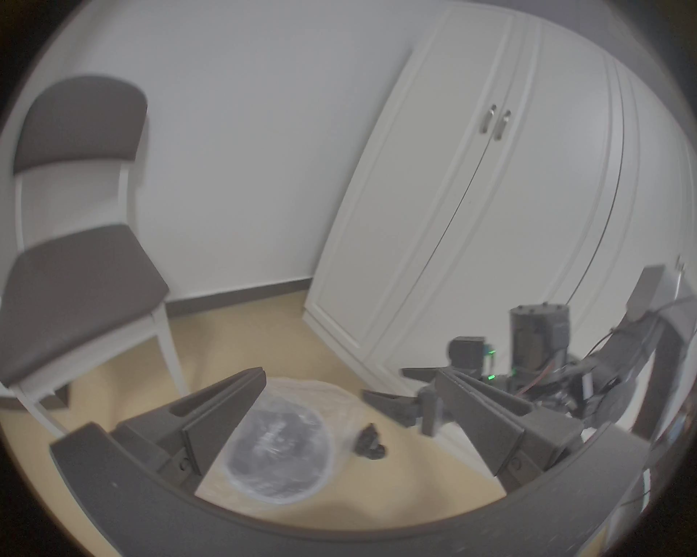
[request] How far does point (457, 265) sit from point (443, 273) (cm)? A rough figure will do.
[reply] 5
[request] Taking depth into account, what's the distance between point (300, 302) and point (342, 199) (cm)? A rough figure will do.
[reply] 63
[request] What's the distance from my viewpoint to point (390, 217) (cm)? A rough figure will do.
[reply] 59
